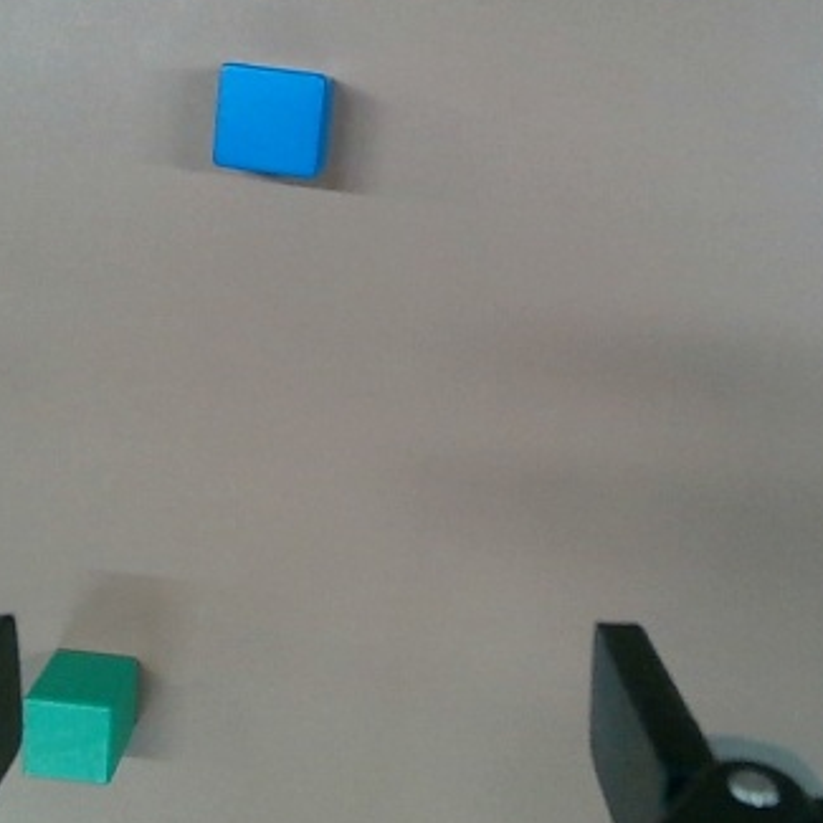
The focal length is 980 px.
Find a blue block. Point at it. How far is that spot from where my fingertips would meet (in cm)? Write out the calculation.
Where the fingertips would meet: pixel (316, 646), depth ≈ 16.4 cm
Blue block: pixel (269, 107), depth ≈ 46.2 cm
Ahead = object depth - fingertip depth = 46.2 - 16.4 = 29.8 cm
Right of the fingertips ≈ -4.2 cm
Down from the fingertips ≈ -14.6 cm
Total distance = √(ahead² + right² + down²) = √(29.8² + (-4.2)² + (-14.6)²) = 33.4 cm
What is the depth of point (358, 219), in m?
0.521
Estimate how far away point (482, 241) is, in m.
0.522
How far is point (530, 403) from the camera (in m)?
0.539
